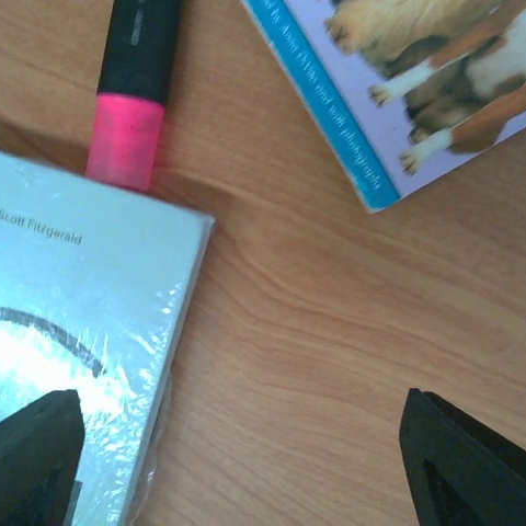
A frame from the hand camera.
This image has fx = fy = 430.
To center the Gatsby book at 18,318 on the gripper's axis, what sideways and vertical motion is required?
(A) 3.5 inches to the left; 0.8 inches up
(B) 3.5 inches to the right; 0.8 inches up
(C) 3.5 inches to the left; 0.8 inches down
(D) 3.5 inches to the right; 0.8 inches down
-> C
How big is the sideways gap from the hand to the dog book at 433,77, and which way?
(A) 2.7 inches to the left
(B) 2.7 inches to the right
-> B
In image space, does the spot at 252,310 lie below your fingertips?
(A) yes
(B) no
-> B
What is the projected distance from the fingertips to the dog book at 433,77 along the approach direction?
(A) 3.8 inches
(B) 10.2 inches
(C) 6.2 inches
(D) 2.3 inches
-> A
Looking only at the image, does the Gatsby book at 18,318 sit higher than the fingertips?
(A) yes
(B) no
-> A
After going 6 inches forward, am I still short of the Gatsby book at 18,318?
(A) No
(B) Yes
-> A
